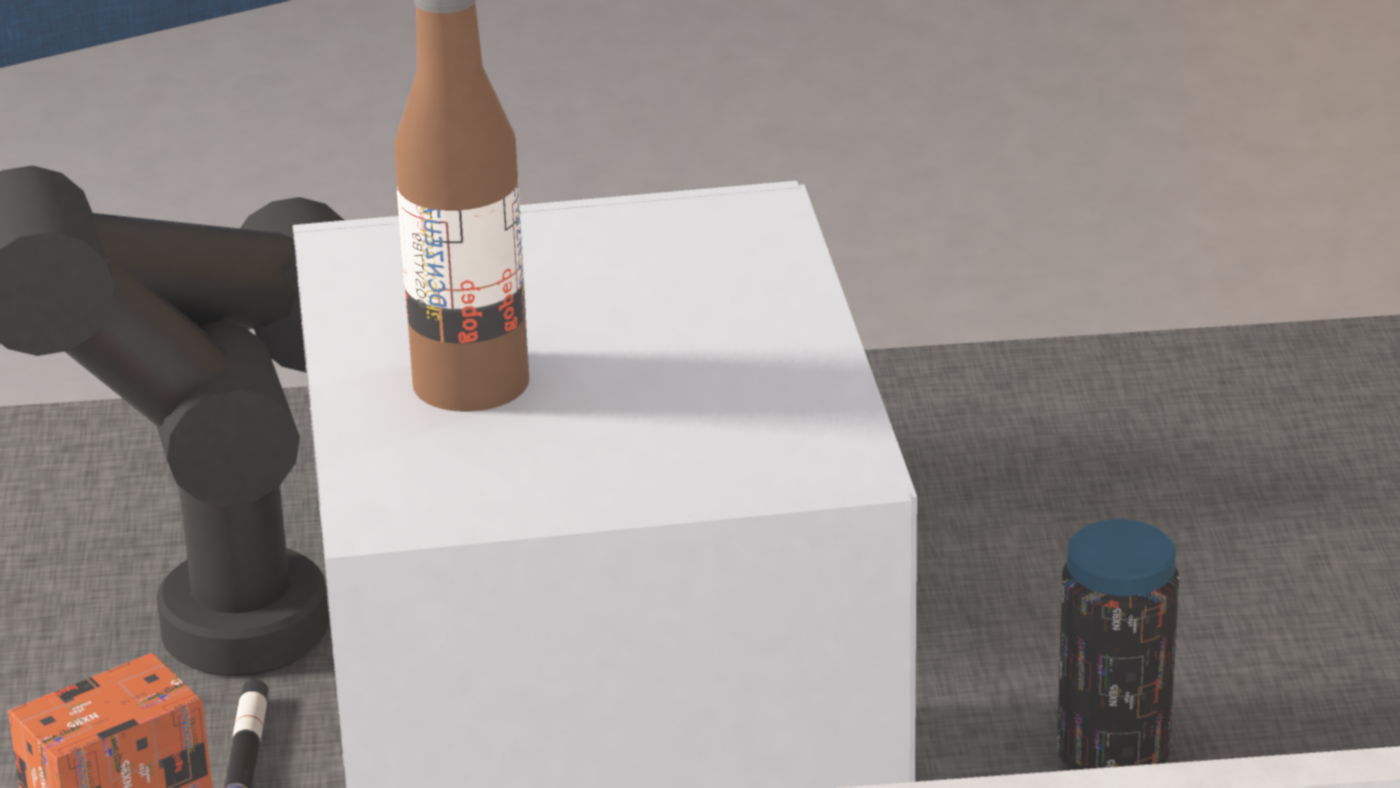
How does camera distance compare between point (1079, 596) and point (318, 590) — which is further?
point (318, 590)

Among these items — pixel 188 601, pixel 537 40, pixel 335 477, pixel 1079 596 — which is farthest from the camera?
pixel 537 40

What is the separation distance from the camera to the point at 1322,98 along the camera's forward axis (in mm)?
4886

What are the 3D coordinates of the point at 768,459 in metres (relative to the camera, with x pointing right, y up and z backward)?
(0.034, -0.032, -1.779)

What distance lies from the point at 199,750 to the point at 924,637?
0.52m

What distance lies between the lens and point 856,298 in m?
4.45

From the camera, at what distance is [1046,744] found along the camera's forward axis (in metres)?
2.18

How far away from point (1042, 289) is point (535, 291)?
2.58m

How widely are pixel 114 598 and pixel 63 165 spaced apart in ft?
8.36

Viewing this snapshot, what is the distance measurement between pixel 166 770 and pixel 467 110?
0.44 m

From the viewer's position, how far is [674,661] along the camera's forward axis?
5.810 ft

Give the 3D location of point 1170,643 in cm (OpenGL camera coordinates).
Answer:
(27.4, -14.5, -210.7)

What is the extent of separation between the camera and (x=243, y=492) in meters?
2.20

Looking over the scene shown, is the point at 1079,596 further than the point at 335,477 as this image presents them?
Yes

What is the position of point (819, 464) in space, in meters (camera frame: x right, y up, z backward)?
(0.059, -0.035, -1.774)

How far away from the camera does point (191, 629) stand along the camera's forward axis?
225.2 cm

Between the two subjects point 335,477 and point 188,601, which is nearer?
point 335,477

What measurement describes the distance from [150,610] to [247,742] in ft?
0.61

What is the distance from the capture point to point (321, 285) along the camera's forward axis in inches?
76.40

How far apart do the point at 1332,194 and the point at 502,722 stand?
9.989 feet

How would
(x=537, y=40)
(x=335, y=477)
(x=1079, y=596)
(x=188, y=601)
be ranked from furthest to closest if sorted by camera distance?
(x=537, y=40)
(x=188, y=601)
(x=1079, y=596)
(x=335, y=477)

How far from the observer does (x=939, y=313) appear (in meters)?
4.41

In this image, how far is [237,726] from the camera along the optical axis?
86.35 inches
